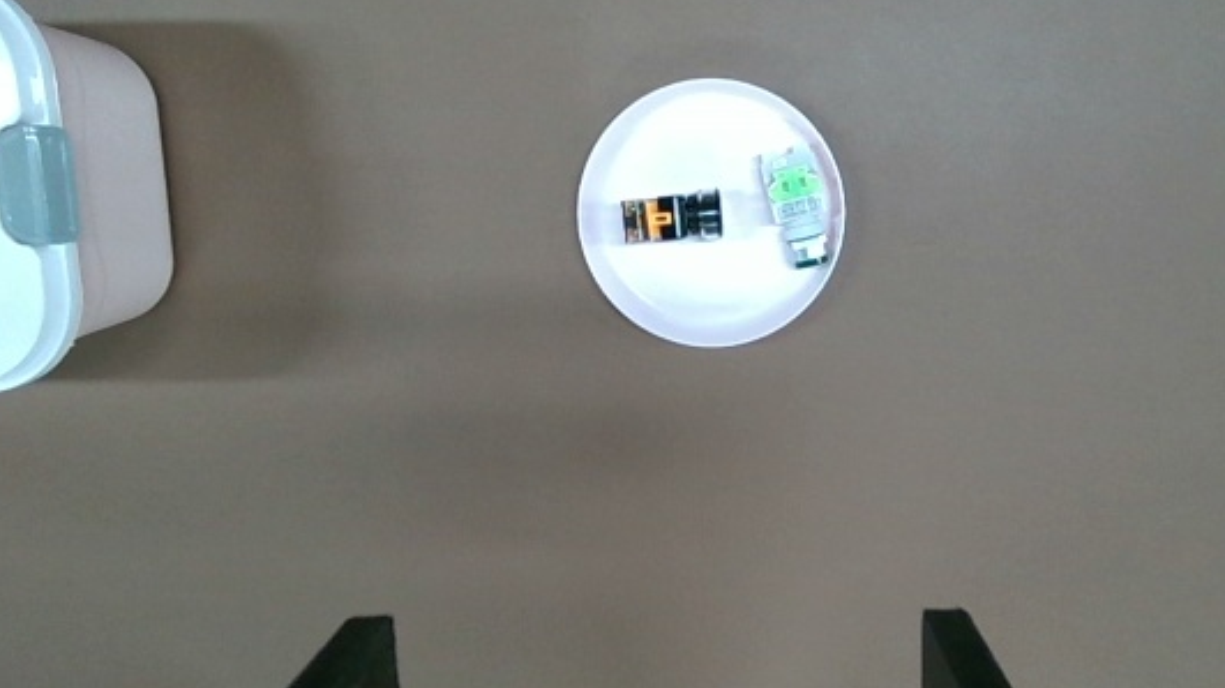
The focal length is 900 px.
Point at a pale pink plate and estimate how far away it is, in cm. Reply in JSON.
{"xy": [704, 301], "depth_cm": 63.7}
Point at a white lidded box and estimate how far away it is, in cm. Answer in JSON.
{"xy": [56, 208], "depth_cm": 49.3}
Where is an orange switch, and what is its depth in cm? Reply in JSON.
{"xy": [672, 220], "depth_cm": 61.7}
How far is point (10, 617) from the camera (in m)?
0.698
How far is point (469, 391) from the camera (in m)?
0.657
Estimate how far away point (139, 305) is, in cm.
61.5
